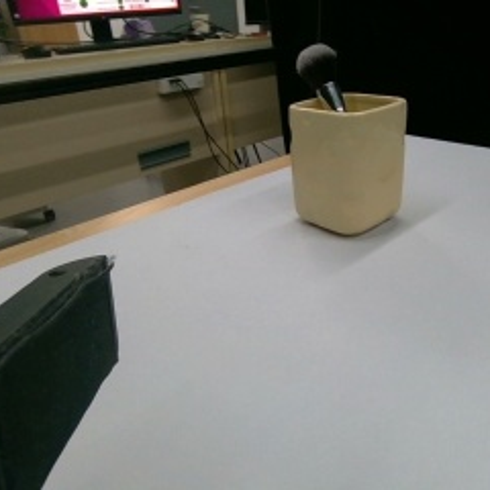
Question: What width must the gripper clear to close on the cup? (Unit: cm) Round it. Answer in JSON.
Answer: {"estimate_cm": 10}

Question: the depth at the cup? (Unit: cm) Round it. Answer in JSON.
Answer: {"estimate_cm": 36}

